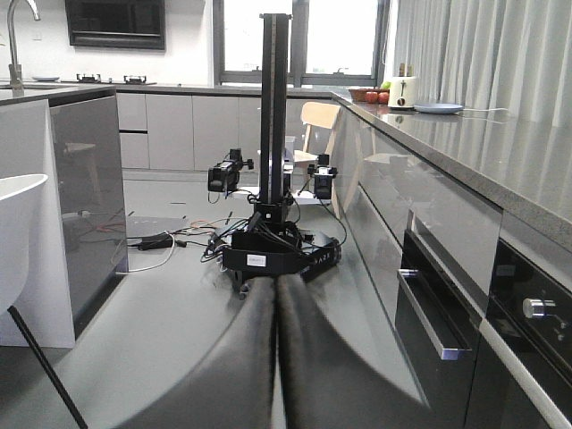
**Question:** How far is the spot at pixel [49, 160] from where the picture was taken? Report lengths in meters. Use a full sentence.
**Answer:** The spot at pixel [49, 160] sits 1.47m from the camera.

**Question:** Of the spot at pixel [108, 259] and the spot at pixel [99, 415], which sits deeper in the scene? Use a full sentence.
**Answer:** Of the two, the spot at pixel [108, 259] and the spot at pixel [99, 415], the farther is the spot at pixel [108, 259].

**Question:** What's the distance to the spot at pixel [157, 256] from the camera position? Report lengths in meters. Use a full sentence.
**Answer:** The spot at pixel [157, 256] appears at a camera distance of 2.45m.

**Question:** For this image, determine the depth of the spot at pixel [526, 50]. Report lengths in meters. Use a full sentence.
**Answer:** Judging by eye, the spot at pixel [526, 50] is 1.90m from the camera.

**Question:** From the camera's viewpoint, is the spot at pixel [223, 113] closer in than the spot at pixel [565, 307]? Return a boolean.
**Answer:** False

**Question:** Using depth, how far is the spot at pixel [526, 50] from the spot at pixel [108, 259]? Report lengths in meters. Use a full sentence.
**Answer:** In the real scene, the spot at pixel [526, 50] and the spot at pixel [108, 259] are separated by 2.05m, point to point.

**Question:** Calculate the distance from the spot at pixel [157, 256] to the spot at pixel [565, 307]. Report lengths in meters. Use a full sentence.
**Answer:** In the real scene, the spot at pixel [157, 256] and the spot at pixel [565, 307] are separated by 2.11m, point to point.

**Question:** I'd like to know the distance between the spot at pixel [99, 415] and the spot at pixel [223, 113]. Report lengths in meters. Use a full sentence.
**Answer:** The real-world distance between the spot at pixel [99, 415] and the spot at pixel [223, 113] is approximately 3.02m.

